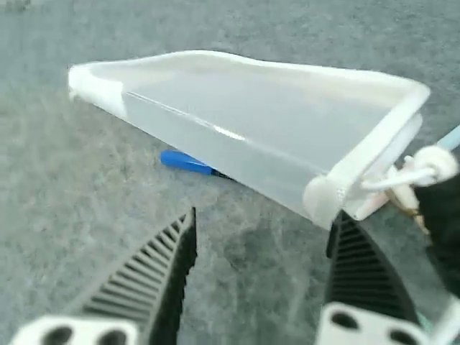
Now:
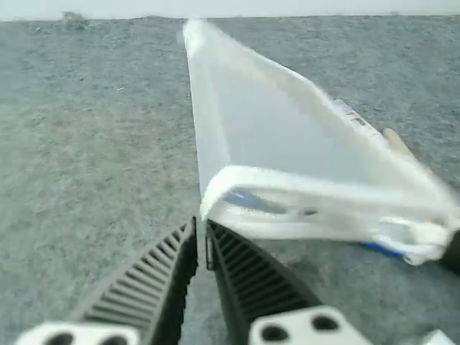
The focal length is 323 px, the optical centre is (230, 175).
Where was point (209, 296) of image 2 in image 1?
hidden
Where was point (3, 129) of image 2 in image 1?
out of view
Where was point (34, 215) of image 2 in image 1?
out of view
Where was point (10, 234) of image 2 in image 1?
out of view
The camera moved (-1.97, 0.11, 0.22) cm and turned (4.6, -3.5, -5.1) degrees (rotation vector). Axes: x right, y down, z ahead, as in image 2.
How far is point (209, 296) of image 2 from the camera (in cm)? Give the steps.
In image 1: hidden, so can't triangulate
Estimated depth ≈ 20.5 cm
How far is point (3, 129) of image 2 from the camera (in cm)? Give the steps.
In image 1: out of view, so can't triangulate
Estimated depth ≈ 31.5 cm
